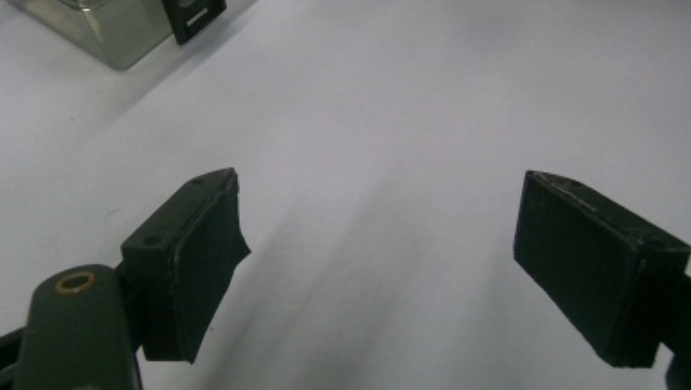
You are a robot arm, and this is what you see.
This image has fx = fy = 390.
Of the point at (x=292, y=362) and the point at (x=206, y=169), the camera is farther from the point at (x=206, y=169).
Of the point at (x=206, y=245) and the point at (x=510, y=374), the camera is farther from the point at (x=510, y=374).
Of the point at (x=209, y=6) and the point at (x=299, y=256), the camera is farther from the point at (x=209, y=6).
